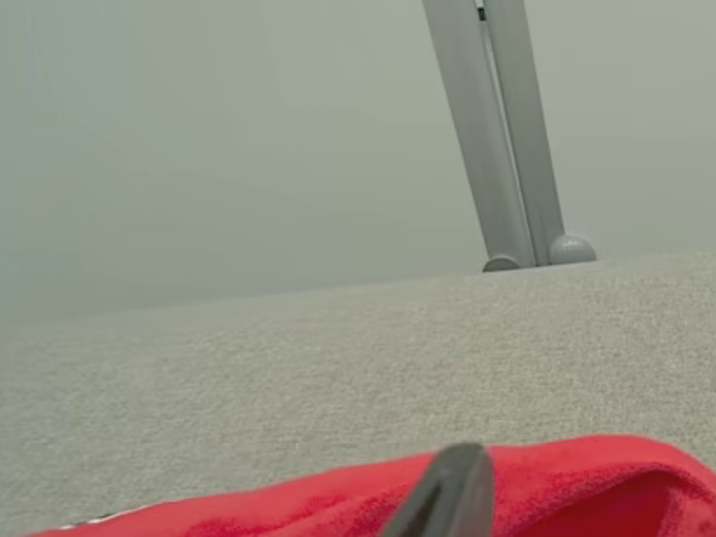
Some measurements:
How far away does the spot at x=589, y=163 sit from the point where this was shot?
70.8 centimetres

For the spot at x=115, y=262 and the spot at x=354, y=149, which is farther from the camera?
the spot at x=115, y=262

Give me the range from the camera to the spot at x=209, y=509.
24.8 centimetres

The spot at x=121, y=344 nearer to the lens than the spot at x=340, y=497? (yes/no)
no

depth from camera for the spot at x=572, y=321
36.8 centimetres

